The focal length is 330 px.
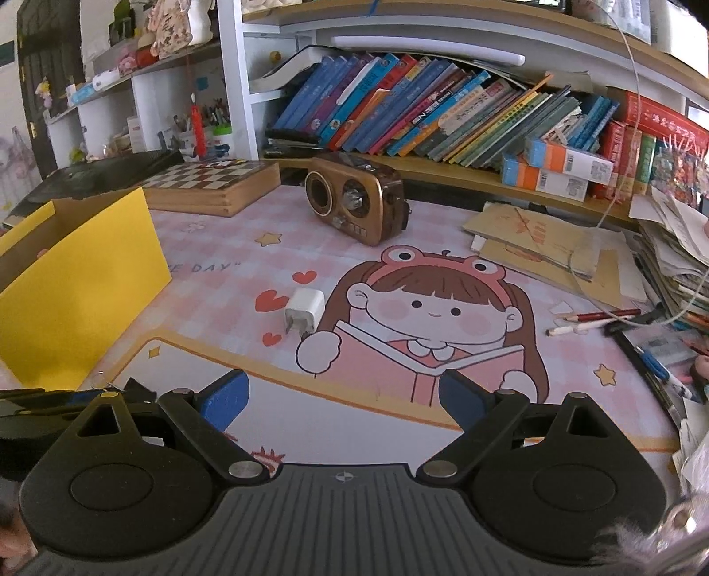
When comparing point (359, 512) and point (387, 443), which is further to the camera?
point (387, 443)

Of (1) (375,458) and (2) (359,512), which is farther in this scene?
(1) (375,458)

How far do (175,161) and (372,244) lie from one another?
21.91 inches

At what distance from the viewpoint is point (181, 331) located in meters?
0.281

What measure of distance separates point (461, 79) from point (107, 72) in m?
0.982

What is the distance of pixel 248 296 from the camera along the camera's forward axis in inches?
12.55

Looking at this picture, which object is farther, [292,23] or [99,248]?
[292,23]

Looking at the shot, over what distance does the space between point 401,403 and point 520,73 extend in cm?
54.3

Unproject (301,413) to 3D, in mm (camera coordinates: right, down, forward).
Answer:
(-27, 80, 215)

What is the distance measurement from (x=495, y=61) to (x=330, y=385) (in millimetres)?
510

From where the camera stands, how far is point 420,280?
0.326 metres

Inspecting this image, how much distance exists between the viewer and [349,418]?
211mm

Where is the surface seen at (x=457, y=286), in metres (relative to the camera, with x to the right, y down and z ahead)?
(0.115, -0.009, 0.316)

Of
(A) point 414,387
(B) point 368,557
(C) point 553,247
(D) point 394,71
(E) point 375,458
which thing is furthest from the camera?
(D) point 394,71

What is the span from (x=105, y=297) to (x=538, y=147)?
1.857 feet

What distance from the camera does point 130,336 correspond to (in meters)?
0.277

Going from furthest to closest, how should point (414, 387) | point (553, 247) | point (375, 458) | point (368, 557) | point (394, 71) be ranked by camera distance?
point (394, 71) > point (553, 247) > point (414, 387) > point (375, 458) > point (368, 557)

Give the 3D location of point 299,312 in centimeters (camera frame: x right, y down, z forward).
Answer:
(-3.3, 1.4, 26.4)

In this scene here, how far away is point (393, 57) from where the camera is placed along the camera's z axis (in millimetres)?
438

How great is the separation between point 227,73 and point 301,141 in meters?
0.193

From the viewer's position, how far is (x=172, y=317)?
0.299 meters

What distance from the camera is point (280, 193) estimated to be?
0.527 m

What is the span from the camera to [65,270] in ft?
0.673
